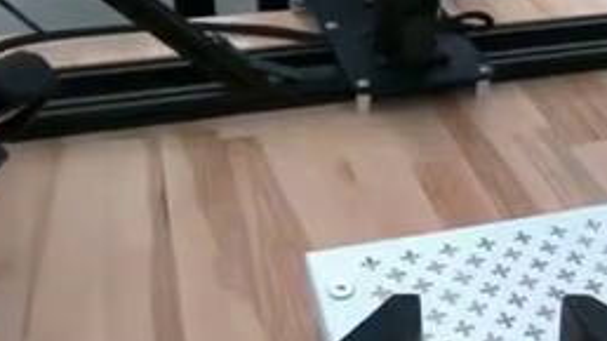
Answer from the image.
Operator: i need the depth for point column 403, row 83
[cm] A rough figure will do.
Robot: 63 centimeters
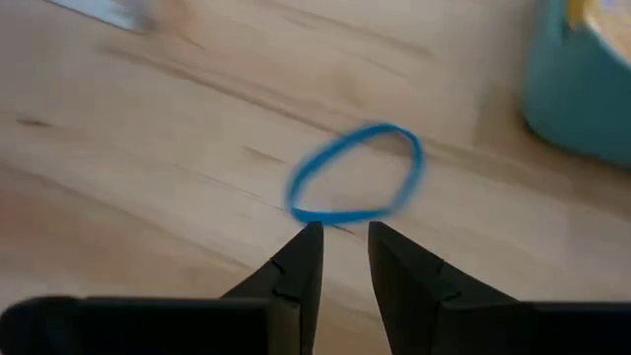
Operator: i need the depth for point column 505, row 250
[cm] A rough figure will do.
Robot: 15 centimeters
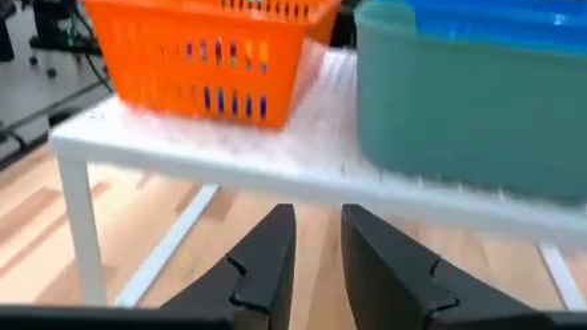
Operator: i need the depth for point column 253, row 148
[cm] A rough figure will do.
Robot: 20 centimeters
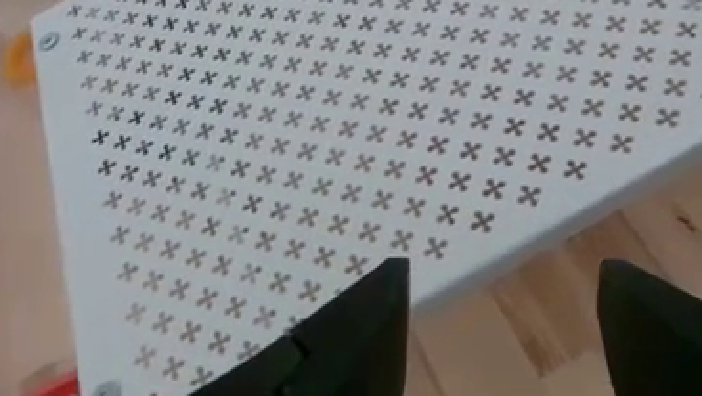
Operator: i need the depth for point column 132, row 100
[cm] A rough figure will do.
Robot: 26 centimeters
